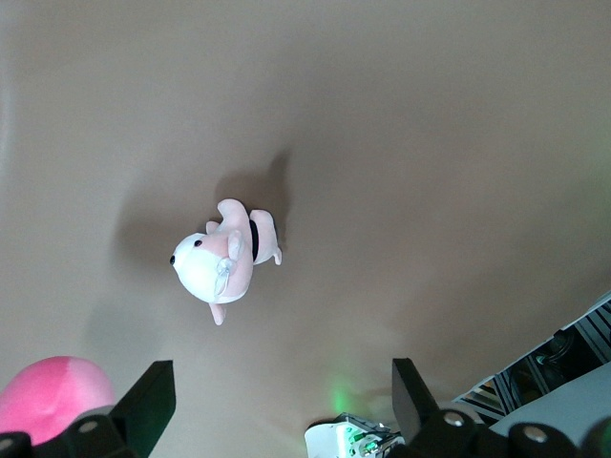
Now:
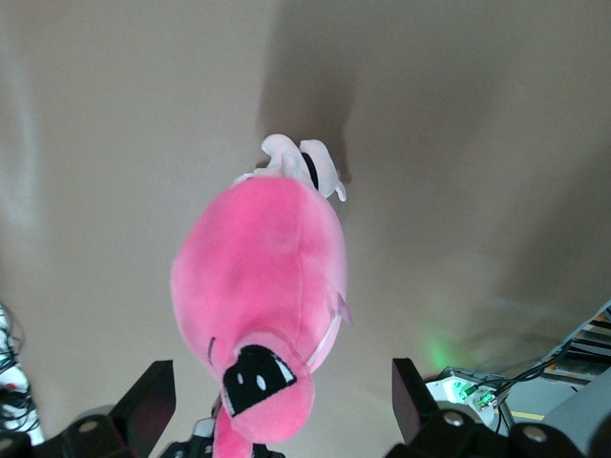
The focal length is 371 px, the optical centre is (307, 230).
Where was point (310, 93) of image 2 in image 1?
[269, 174]
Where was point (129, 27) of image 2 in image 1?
[124, 87]
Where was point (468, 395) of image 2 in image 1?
[356, 441]
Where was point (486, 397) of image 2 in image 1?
[370, 445]
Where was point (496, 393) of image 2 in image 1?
[380, 443]
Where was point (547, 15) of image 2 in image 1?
[461, 166]
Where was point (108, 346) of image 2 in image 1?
[28, 340]
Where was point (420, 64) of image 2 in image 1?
[362, 175]
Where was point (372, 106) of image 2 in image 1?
[318, 196]
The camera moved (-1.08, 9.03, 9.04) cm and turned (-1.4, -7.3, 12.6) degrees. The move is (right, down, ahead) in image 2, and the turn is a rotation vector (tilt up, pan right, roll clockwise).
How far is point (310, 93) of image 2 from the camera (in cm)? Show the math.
Match in image 1: (269, 174)
Lens distortion: small
With the camera's turn undone = (269, 174) rotated by (1.4, 7.3, -12.6) degrees = (304, 170)
Parallax in y = 170 − 93 = 77 px
Pixels from centre = 170 − 230 = -60 px
Depth = (focal length × move down − pixels from centre × move ahead) ÷ parallax = (371 × 9.03 − (-60) × 9.04) ÷ 77 = (3350.13 − (-542.4)) ÷ 77 = 3892.53 ÷ 77 = 50.6 cm
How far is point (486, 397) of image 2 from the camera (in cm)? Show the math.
Match in image 1: (370, 445)
Lens distortion: small
With the camera's turn undone = (370, 445) rotated by (1.4, 7.3, -12.6) degrees = (465, 417)
Parallax in x = 465 − 486 = -21 px
Pixels from centre = 465 − 307 = 158 px
Depth = (focal length × move right − pixels from centre × move ahead) ÷ parallax = (371 × (-1.08) − 158 × 9.04) ÷ (-21) = (-400.68 − 1428.32) ÷ (-21) = -1829 ÷ (-21) = 87.1 cm
